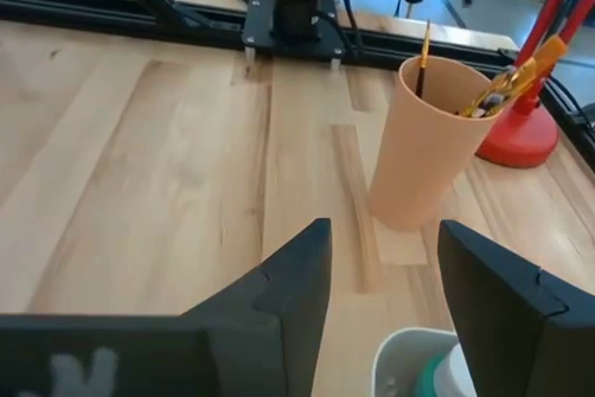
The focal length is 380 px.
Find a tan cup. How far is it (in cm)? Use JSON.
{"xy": [433, 138], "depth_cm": 25.5}
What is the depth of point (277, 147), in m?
0.376
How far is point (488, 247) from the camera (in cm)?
8.6
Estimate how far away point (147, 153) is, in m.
0.335
